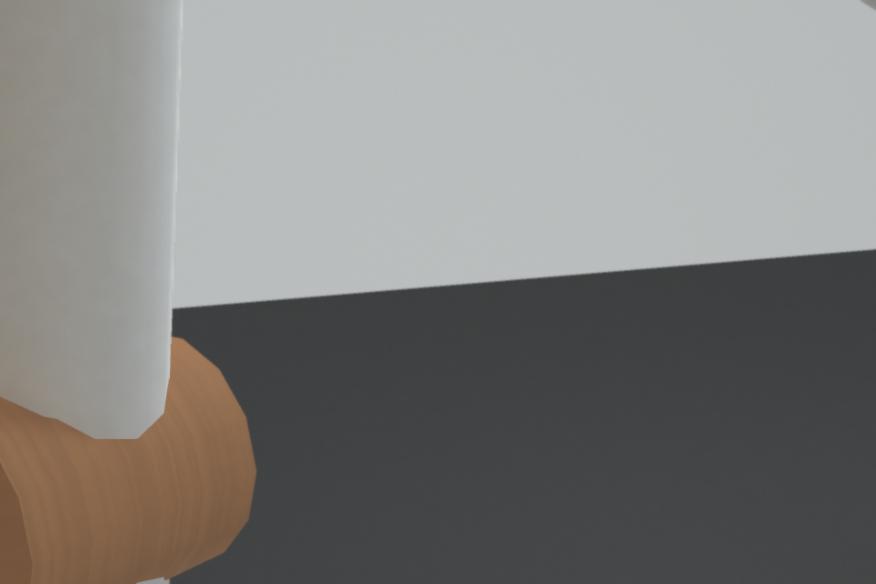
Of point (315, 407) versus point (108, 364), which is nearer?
point (108, 364)

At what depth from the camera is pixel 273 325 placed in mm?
4615

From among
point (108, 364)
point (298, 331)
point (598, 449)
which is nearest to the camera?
point (108, 364)

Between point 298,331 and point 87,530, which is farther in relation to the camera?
point 298,331

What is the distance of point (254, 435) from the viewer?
3361 mm

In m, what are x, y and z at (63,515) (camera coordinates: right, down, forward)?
(-0.105, 0.063, 0.344)

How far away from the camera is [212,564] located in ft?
8.368

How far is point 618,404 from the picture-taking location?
12.144 ft

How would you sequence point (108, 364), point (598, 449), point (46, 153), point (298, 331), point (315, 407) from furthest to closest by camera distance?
point (298, 331)
point (315, 407)
point (598, 449)
point (108, 364)
point (46, 153)

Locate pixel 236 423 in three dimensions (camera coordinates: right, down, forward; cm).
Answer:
(-6.6, 4.3, 40.3)

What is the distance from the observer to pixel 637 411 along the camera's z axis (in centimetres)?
363.3

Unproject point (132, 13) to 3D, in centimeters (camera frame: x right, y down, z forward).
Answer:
(-8.4, -7.6, 33.5)

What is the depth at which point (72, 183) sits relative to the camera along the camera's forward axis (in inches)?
13.34

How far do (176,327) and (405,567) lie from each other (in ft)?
7.370

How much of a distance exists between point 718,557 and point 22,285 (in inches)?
96.83

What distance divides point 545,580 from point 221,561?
67.7cm

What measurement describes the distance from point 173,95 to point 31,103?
43 mm

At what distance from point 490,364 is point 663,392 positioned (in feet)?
1.999

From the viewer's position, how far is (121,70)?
0.337 meters

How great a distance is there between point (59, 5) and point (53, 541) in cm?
14.7

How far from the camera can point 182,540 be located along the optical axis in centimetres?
38.7

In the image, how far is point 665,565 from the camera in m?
2.585
